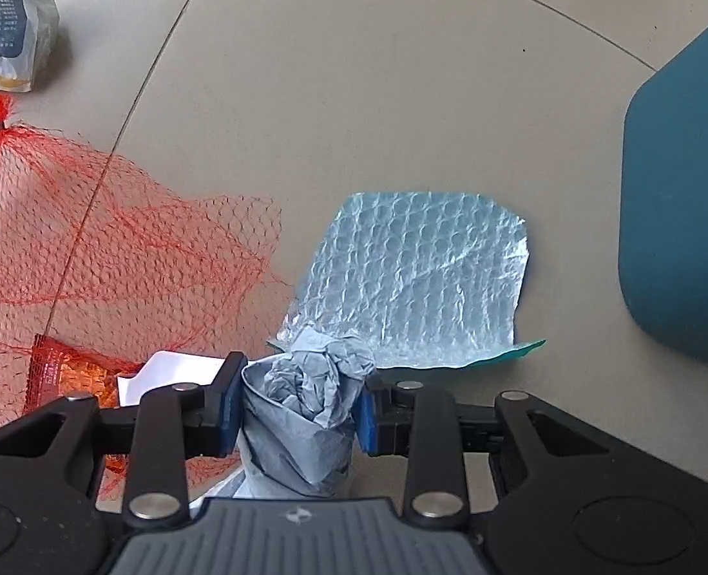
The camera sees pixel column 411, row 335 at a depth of 24.2cm.
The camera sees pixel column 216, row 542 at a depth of 5.4cm.
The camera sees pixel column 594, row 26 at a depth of 30.9cm.
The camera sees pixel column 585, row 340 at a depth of 26.6cm.
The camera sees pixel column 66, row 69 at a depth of 22.2cm.
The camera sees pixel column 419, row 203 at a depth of 24.7cm.
